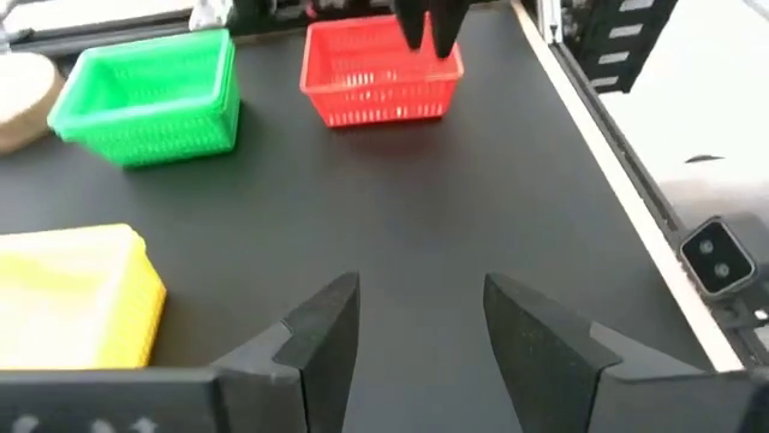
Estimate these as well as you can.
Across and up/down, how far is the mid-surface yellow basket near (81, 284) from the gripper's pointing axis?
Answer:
You'd move 26.1 centimeters left and 10.1 centimeters down.
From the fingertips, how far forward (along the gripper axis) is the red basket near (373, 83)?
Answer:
Around 29.2 centimeters to go.
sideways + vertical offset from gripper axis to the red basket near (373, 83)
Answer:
Shift 2.5 centimeters left and 5.1 centimeters up.
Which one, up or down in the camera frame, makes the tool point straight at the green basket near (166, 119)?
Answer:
Up, in the camera frame.
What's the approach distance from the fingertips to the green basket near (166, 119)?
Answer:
I'd say 26.5 centimeters.
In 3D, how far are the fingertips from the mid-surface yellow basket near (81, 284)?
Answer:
33.3 centimeters from the fingertips.
